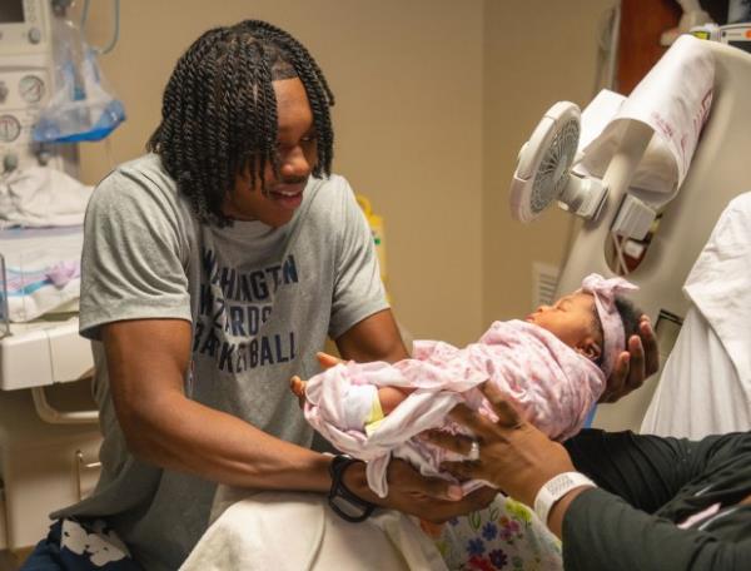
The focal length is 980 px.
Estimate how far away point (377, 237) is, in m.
2.693
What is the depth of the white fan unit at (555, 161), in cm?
171.7
